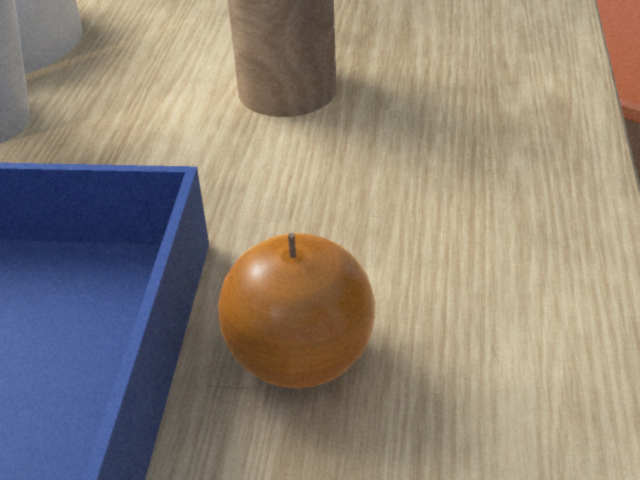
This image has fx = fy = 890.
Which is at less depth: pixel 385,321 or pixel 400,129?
Pixel 385,321.
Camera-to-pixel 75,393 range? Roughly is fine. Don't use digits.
Three hundred fifty-four millimetres.
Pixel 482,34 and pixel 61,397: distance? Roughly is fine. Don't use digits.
Three hundred fifty-six millimetres.
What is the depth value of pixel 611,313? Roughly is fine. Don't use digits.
Three hundred eighty millimetres.
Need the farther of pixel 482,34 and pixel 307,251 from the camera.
Pixel 482,34.
